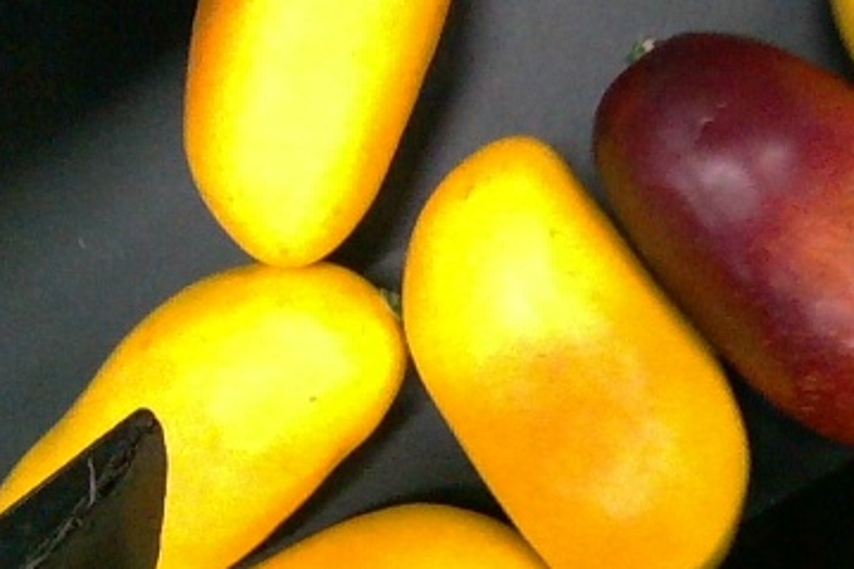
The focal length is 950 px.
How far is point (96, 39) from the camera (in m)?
0.257
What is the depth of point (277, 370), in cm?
21.1
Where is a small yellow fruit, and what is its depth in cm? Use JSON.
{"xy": [267, 370], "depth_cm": 21.1}
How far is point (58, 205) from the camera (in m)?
0.259
